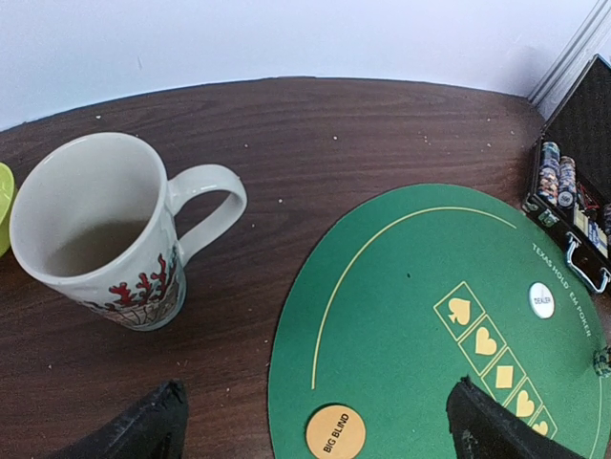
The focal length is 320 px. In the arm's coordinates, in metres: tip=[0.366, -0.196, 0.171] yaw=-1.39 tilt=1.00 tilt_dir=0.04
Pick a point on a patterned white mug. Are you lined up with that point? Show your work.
Patterned white mug: at (96, 230)
Going straight down, the gripper lands at: (275, 409)
Error right in the image ≈ -0.144 m
Error up in the image ≈ 0.102 m
Image right, in the arm's axes = (cos(yaw), sin(yaw)) = (cos(-1.39), sin(-1.39)) = (0.180, -0.984)
Image up, in the arm's axes = (-sin(yaw), cos(yaw)) = (0.984, 0.180)
Move = error right × image right + error up × image up = -0.144 × (0.180, -0.984) + 0.102 × (0.984, 0.180) = (0.074, 0.160) m
New position = tip + move = (0.366, -0.196) + (0.074, 0.160) = (0.440, -0.036) m
Distance to move = √(0.074² + 0.160²) = 0.176 m
Lined up (within 0.02 m)? 0.176 ≥ 0.02, so no
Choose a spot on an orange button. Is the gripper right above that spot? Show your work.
Orange button: at (334, 433)
Going straight down, the gripper lands at: (275, 409)
Error right in the image ≈ 0.047 m
Error up in the image ≈ -0.019 m
Image right, in the arm's axes = (cos(yaw), sin(yaw)) = (cos(-1.39), sin(-1.39)) = (0.180, -0.984)
Image up, in the arm's axes = (-sin(yaw), cos(yaw)) = (0.984, 0.180)
Move = error right × image right + error up × image up = 0.047 × (0.180, -0.984) + (-0.019) × (0.984, 0.180) = (-0.010, -0.050) m
New position = tip + move = (0.366, -0.196) + (-0.010, -0.050) = (0.356, -0.246) m
Distance to move = √((-0.010)² + (-0.050)²) = 0.051 m
Lined up (within 0.02 m)? 0.051 ≥ 0.02, so no
